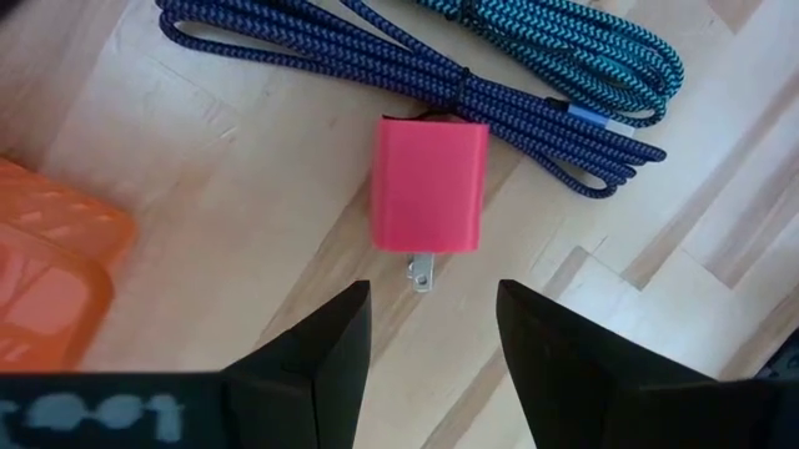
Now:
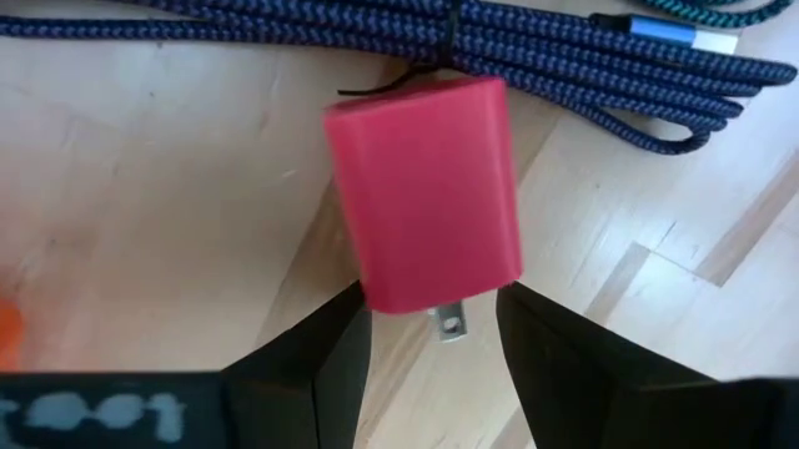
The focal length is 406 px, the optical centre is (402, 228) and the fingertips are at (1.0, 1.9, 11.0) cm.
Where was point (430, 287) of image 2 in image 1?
[414, 239]
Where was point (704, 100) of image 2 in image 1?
[613, 163]
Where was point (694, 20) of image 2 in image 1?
[609, 112]
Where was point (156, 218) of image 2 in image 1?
[250, 177]
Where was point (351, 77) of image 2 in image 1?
[392, 109]
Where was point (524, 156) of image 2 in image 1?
[496, 181]
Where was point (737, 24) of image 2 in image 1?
[632, 124]
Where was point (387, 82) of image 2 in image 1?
[414, 116]
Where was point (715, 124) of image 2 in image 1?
[620, 180]
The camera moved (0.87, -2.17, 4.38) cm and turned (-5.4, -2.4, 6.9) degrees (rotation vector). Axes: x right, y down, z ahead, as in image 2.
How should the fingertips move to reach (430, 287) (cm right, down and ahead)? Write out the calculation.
In image 1: (414, 239)
Lens distortion: small
With the camera's turn undone = (414, 239) rotated by (5.4, 2.4, -6.9) degrees = (430, 198)
Shift in y = 198 - 287 = -89 px
Pixels from centre = 198 - 228 = -30 px
Depth = (focal length · move down - pixels from centre · move ahead) / shift = (406 · (-2.17) - (-30) · 4.38) / (-89) = (-881.02 - (-131.4)) / (-89) = -749.62 / (-89) = 8.4 cm
Right of the camera = (x - centre x) · depth / focal length = (430 - 402) · 8.4 / 406 = 0.6 cm
Down from the camera = (y - centre y) · depth / focal length = (287 - 228) · 8.4 / 406 = 1.2 cm
Offset = (right, down, depth) - fingertips = (0.6, 1.2, 8.4) - (1.0, 1.9, 11.0) = (-0.4, -0.7, -2.6) cm
Is that point where the fingertips would close? maybe
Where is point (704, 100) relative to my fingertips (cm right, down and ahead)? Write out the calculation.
In image 1: (613, 163)
Lens distortion: small
With the camera's turn undone = (613, 163) rotated by (5.4, 2.4, -6.9) degrees = (628, 94)
Shift in x = 628 - 704 = -76 px
Pixels from centre = 628 - 402 = 226 px
Depth = (focal length · move right - pixels from centre · move ahead) / shift = (406 · 0.87 - 226 · 4.38) / (-76) = (353.22 - 989.88) / (-76) = -636.66 / (-76) = 8.4 cm
Right of the camera = (x - centre x) · depth / focal length = (704 - 402) · 8.4 / 406 = 6.2 cm
Down from the camera = (y - centre y) · depth / focal length = (100 - 228) · 8.4 / 406 = -2.6 cm
Offset = (right, down, depth) - fingertips = (6.2, -2.6, 8.4) - (1.0, 1.9, 11.0) = (5.2, -4.5, -2.6) cm
Is that point where the fingertips would close? no
